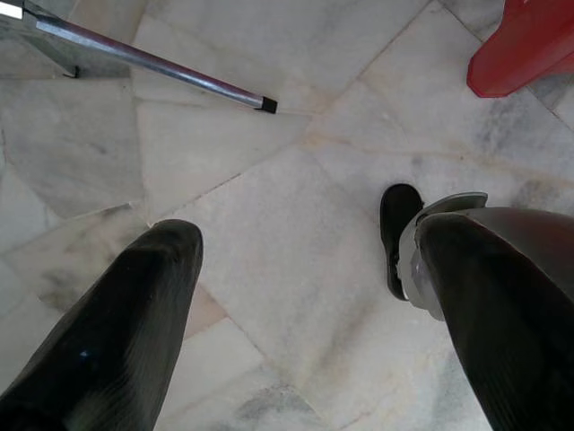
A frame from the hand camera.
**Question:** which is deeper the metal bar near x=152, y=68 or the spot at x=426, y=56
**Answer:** spot at x=426, y=56

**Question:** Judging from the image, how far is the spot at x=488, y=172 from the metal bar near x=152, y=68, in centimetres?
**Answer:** 54

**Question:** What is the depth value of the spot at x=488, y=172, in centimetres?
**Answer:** 61

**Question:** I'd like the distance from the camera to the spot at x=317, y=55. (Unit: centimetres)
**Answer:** 62

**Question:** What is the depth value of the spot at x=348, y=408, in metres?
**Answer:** 0.67

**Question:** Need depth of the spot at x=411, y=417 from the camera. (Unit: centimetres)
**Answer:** 65

